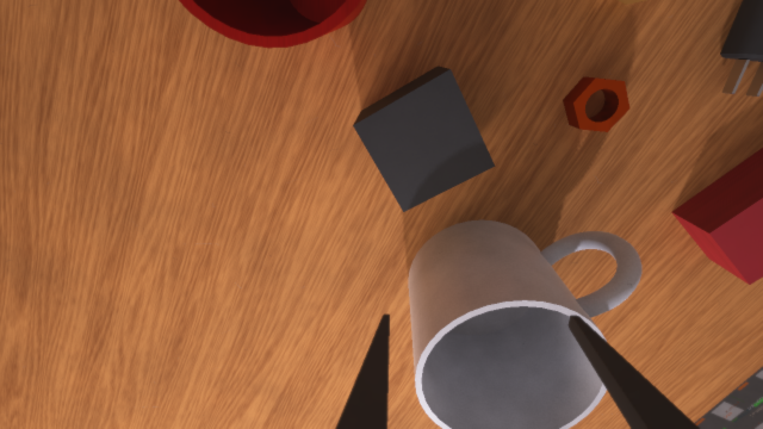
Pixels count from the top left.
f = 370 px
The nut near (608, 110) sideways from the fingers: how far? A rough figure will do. Right by 4in.
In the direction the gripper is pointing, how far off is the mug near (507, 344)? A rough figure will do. 4in.
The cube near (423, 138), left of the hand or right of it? Left.
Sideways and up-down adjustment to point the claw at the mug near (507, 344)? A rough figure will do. Right by 2in, then down by 4in.
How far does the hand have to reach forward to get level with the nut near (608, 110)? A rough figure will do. 5in.
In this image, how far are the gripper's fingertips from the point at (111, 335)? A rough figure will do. 12in.
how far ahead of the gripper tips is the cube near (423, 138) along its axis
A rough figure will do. 3in.
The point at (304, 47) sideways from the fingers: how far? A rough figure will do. Left by 3in.
